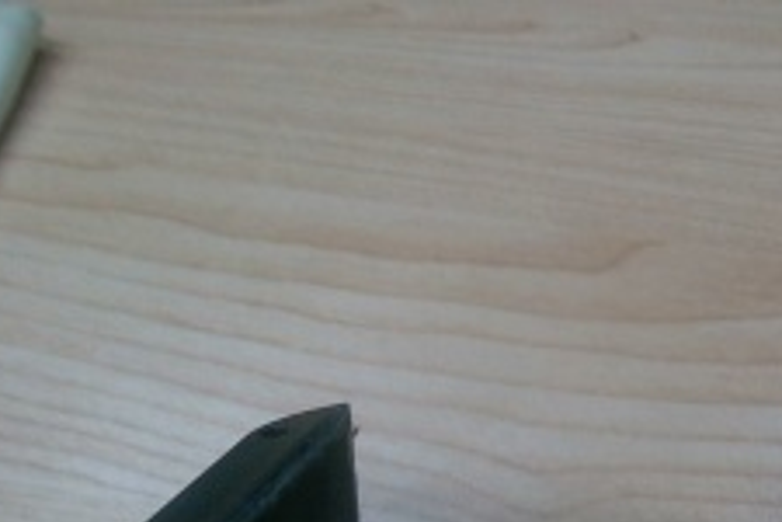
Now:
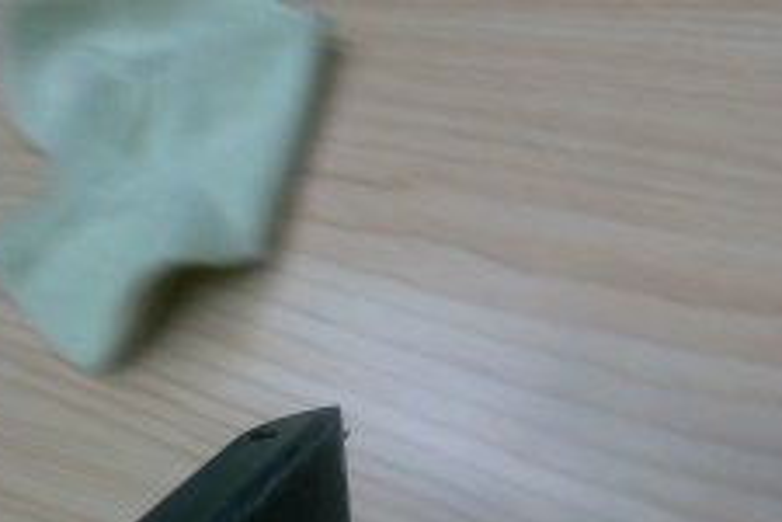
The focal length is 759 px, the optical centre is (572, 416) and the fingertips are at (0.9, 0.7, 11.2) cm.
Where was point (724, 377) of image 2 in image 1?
[415, 316]
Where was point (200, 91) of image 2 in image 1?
out of view
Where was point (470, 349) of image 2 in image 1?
[168, 304]
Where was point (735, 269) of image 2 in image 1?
[432, 230]
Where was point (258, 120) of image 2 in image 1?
out of view
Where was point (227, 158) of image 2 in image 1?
out of view
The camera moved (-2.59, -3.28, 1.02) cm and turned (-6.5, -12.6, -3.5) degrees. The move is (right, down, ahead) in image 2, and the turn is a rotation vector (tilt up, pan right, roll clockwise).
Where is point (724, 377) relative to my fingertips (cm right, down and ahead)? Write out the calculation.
Match in image 1: (415, 316)
Lens distortion: small
Without the rotation = (415, 316) rotated by (6.5, 12.6, 3.5) degrees = (592, 225)
Disparity in y = 225 - 377 = -152 px
Pixels from centre = 225 - 416 = -191 px
Depth = (focal length * move down - pixels from centre * move ahead) / disparity = (759 * (-3.28) - (-191) * 1.02) / (-152) = (-2489.52 - (-194.82)) / (-152) = -2294.7 / (-152) = 15.1 cm
Right of the camera = (x - centre x) * depth / focal length = (724 - 572) * 15.1 / 759 = 3.0 cm
Down from the camera = (y - centre y) * depth / focal length = (377 - 416) * 15.1 / 759 = -0.8 cm
Offset = (right, down, depth) - fingertips = (3.0, -0.8, 15.1) - (0.9, 0.7, 11.2) = (2.1, -1.5, 3.9) cm
Between the fingers? no
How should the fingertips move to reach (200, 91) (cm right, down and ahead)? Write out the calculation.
Match in image 1: out of view, so can't triangulate
Depth by eye ~ 20.8 cm
Right of the camera = (x - centre x) * depth / focal length = (200 - 572) * 20.8 / 759 = -10.2 cm
Down from the camera = (y - centre y) * depth / focal length = (91 - 416) * 20.8 / 759 = -8.9 cm
Offset = (right, down, depth) - fingertips = (-10.2, -8.9, 20.8) - (0.9, 0.7, 11.2) = (-11.1, -9.6, 9.6) cm
Between the fingers? no
